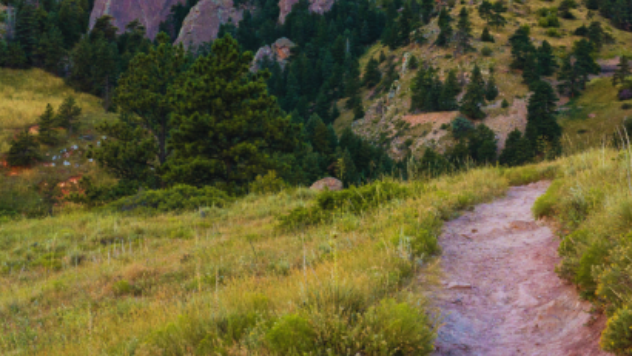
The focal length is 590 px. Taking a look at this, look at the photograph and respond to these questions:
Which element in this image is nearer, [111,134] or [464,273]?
[464,273]

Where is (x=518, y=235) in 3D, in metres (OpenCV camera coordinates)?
(3.66, 0.97, 10.50)

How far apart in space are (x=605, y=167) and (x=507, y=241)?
292 cm

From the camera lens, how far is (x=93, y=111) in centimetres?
6048

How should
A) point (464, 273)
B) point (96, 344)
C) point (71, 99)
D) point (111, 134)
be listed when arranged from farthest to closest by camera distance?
1. point (71, 99)
2. point (111, 134)
3. point (464, 273)
4. point (96, 344)

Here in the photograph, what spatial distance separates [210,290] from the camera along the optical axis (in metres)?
8.61

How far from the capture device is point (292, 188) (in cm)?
2515

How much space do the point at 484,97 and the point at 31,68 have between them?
53.8 meters

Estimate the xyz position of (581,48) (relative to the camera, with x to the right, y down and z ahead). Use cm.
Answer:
(3599, -1758, 7549)

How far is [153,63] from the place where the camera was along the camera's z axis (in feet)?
134

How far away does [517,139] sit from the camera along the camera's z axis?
5443 centimetres

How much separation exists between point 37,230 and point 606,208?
20106 mm

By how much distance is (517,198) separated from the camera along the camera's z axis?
14.3 metres

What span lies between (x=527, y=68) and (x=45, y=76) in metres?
58.1

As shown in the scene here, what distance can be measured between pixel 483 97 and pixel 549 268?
66383 mm

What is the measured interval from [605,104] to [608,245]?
2687 inches

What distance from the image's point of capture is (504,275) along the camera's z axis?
851cm

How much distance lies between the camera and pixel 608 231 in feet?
22.9

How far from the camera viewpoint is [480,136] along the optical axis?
2411 inches

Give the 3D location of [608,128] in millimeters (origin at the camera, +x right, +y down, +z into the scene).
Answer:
(30143, -5218, 58372)

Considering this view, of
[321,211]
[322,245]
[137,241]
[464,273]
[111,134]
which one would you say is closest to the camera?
[464,273]

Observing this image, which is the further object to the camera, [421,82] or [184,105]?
[421,82]

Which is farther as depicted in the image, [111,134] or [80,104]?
[80,104]
